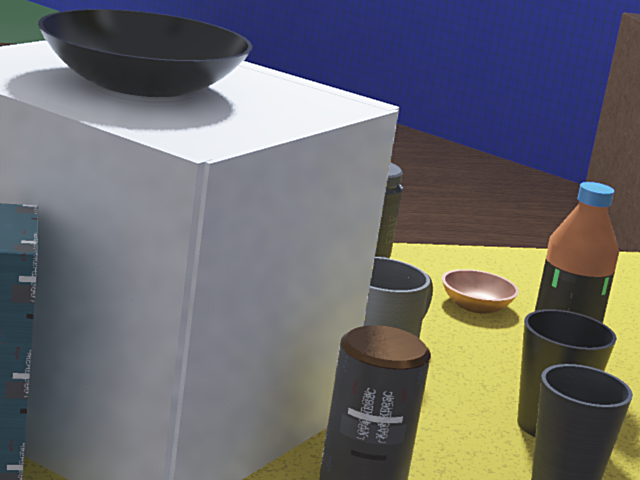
Please report the distance between the lens and the bowl located at x=479, y=290. [centimetres]
=> 139.1
Tell me the distance between the camera and the can located at x=375, y=405. [centimetres]
=> 93.7
Which is closer: the spot at pixel x=549, y=440, the spot at pixel x=382, y=271?
=> spot at pixel x=549, y=440
